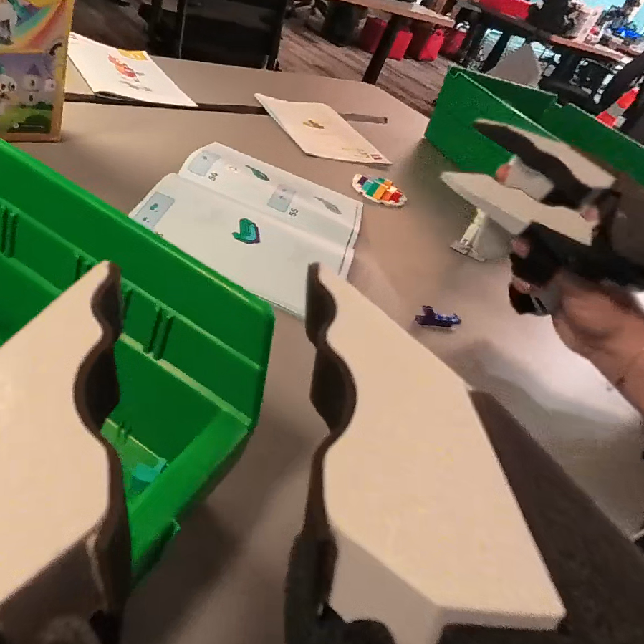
Please report the distance between the lens and pixel [241, 296].
(A) 5.1 cm
(B) 2.5 cm
(C) 10.8 cm
(D) 22.5 cm
(D)

Given pixel [285, 560] and pixel [496, 630], return the one farther from the camera.
(A) pixel [285, 560]
(B) pixel [496, 630]
(A)

For pixel [143, 260] and pixel [84, 481], whose distance to the camera is larger?
(A) pixel [143, 260]
(B) pixel [84, 481]
(A)

From the camera, how far is pixel [112, 523]?
(A) 6.8 cm
(B) 13.8 cm
(A)

Distance of pixel [285, 560] relative to pixel [84, 481]?
(A) 32.6 cm
(B) 80.7 cm
(C) 51.3 cm
(D) 20.8 cm
(D)

